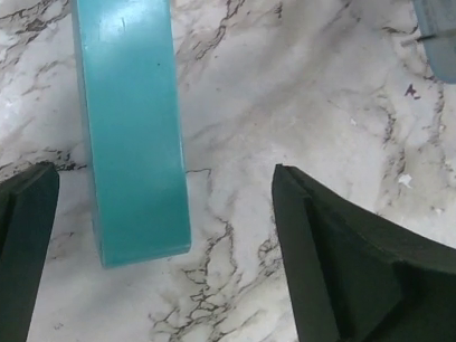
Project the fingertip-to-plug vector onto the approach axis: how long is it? 19 mm
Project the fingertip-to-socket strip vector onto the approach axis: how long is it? 29 mm
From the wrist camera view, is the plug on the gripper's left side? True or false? false
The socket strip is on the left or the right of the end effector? left
